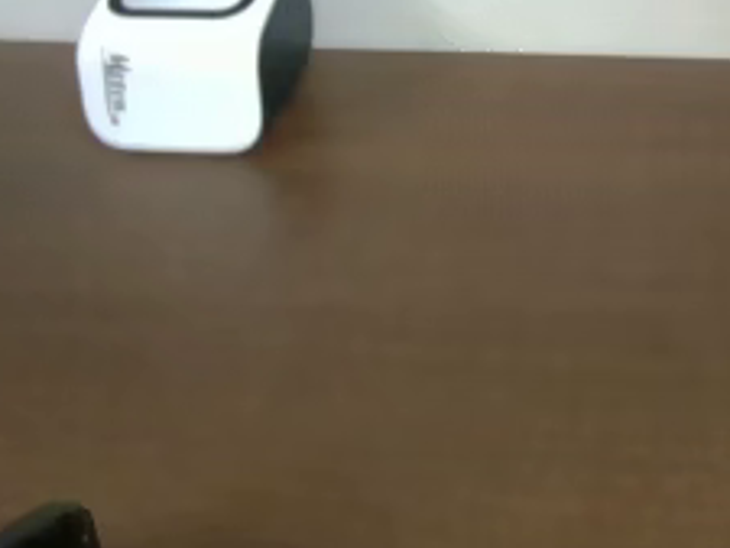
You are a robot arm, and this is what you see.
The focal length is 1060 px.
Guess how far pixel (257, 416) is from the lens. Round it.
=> around 38 centimeters
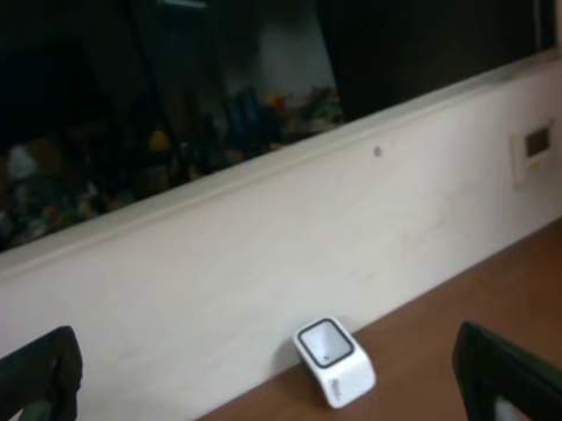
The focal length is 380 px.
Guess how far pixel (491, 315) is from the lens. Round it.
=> around 71 centimeters
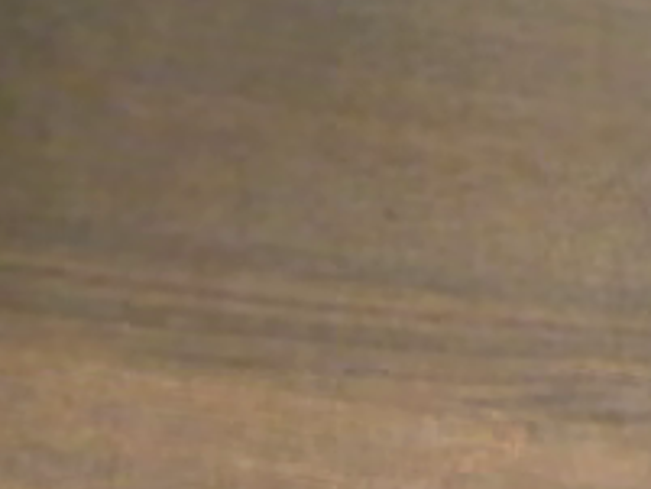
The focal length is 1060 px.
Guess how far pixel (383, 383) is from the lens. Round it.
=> around 34 centimeters
